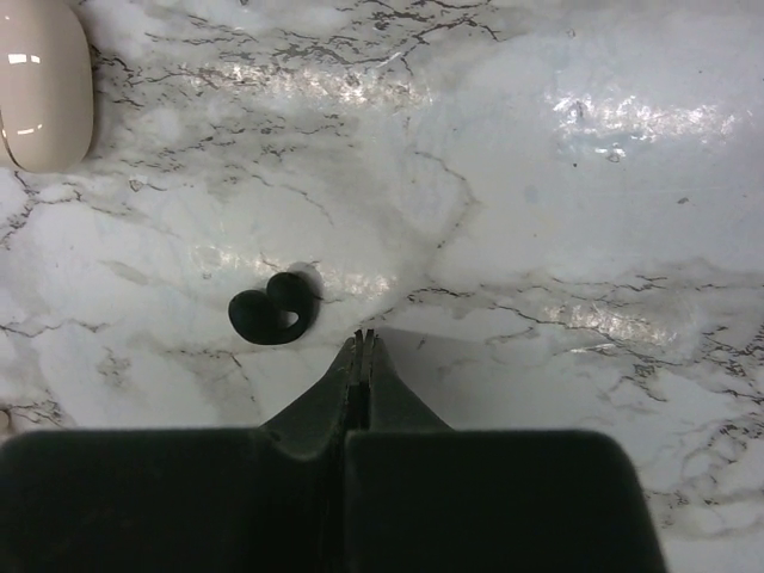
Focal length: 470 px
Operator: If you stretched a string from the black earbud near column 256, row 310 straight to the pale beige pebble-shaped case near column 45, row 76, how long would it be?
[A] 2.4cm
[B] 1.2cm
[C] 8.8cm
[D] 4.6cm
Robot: [C] 8.8cm
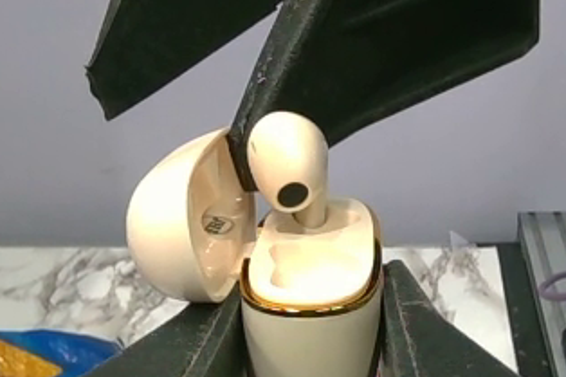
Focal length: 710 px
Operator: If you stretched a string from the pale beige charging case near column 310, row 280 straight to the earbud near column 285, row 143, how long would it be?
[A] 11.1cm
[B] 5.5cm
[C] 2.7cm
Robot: [C] 2.7cm
